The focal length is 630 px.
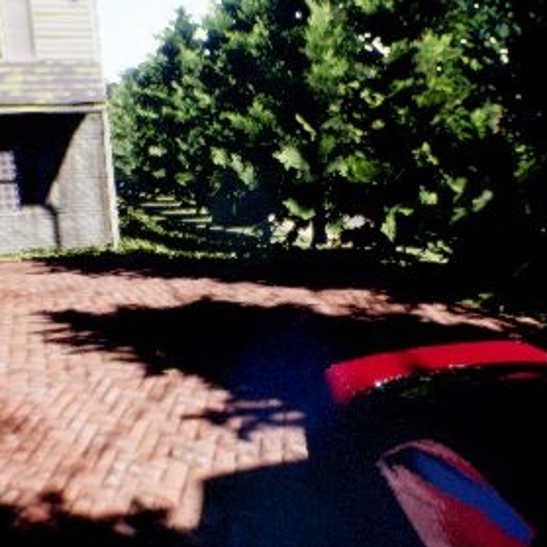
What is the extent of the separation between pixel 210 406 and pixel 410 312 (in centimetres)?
377

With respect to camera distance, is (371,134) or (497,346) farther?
(371,134)

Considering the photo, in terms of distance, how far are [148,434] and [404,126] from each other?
34.2ft

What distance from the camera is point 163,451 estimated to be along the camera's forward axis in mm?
5106

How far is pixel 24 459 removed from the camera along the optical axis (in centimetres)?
485

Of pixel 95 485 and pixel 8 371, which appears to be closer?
pixel 95 485

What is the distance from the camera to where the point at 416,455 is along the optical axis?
2.95m

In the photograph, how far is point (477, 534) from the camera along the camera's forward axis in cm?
248

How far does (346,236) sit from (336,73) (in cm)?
583

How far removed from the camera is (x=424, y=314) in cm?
852

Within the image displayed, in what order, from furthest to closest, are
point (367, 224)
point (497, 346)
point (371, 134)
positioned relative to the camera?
1. point (367, 224)
2. point (371, 134)
3. point (497, 346)

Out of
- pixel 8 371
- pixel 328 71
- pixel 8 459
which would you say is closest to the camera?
pixel 8 459

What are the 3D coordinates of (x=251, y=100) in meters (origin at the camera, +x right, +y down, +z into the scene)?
(-0.85, -6.71, 24.83)

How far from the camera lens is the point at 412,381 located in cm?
361

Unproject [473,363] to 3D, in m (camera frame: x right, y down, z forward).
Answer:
(1.30, 0.59, 4.09)

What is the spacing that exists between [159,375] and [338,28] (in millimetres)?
14088

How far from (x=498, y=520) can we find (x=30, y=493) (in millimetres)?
3415

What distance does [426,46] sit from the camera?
1361 cm

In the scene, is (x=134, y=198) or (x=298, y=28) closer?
(x=298, y=28)

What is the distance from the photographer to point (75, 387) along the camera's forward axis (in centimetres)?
600

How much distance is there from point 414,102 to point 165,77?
29.2 metres

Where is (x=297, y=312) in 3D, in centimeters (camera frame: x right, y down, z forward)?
(31, 54, 839)

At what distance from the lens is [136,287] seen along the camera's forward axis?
33.5 ft
